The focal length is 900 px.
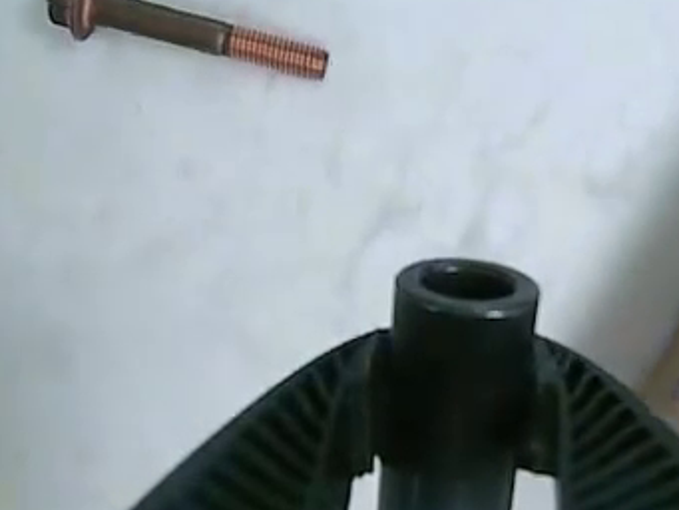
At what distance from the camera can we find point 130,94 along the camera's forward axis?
26.0cm

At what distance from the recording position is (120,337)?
0.269m

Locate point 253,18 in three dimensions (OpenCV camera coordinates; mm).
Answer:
(-23, -65, 253)

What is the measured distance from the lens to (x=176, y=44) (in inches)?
9.75

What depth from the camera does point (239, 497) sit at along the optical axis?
0.329 feet

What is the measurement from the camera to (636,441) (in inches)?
4.05

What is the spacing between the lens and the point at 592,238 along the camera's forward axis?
252mm

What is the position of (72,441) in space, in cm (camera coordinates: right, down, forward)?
(-7.5, 5.3, 27.4)

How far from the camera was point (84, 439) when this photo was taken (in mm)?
273

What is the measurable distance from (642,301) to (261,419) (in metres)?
0.170

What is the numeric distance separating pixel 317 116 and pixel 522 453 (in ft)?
0.490

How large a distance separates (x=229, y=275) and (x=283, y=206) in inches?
0.99

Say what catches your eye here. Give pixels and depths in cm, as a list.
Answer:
- sleeve (458,435): 12.2 cm

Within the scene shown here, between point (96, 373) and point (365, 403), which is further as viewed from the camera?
point (96, 373)

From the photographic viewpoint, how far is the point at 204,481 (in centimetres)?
10.3

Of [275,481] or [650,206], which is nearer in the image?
[275,481]
